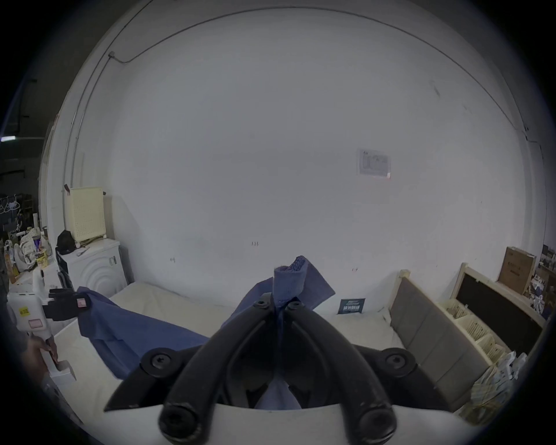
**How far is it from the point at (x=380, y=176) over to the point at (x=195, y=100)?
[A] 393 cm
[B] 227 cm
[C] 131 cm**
C

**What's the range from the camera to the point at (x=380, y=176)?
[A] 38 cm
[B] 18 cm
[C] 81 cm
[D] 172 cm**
C

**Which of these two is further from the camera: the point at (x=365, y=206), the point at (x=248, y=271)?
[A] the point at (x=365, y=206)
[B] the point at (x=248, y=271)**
B

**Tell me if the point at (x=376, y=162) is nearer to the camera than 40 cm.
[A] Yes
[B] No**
B

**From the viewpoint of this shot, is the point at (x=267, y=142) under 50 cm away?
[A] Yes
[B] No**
B

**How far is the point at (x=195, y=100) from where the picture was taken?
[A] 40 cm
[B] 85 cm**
B

